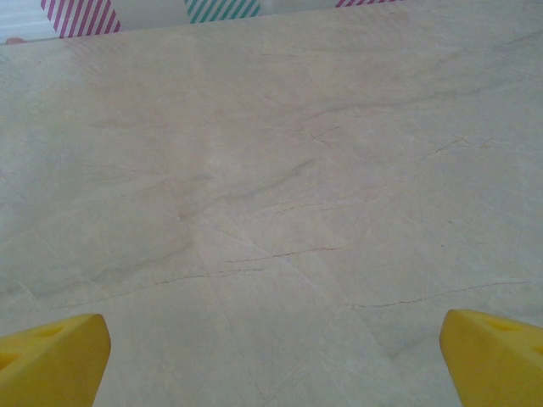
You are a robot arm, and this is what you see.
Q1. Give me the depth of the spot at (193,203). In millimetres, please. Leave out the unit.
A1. 214

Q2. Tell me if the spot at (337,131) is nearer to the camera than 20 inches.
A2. Yes.

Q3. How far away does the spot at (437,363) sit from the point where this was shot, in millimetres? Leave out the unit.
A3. 141

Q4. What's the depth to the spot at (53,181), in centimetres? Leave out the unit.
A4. 24.4

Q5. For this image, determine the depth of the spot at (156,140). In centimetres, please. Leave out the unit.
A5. 26.0

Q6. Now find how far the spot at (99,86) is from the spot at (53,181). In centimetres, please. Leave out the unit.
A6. 12.9

